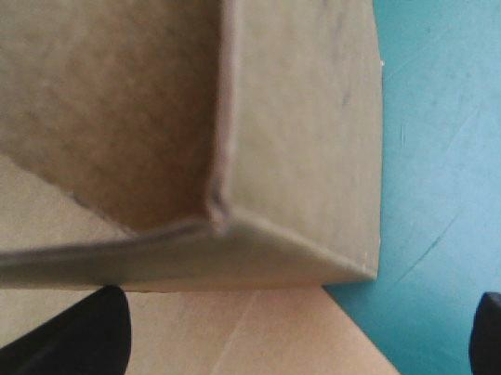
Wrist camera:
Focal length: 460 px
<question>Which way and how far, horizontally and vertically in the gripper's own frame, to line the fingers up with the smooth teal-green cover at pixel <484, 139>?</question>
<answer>right: 3.4 in, up: 0.9 in</answer>
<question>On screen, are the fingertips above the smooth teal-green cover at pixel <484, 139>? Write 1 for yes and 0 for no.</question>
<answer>0</answer>
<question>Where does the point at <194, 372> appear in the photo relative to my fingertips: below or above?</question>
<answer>below</answer>
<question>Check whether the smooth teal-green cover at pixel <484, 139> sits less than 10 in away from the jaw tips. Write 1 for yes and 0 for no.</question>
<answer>1</answer>
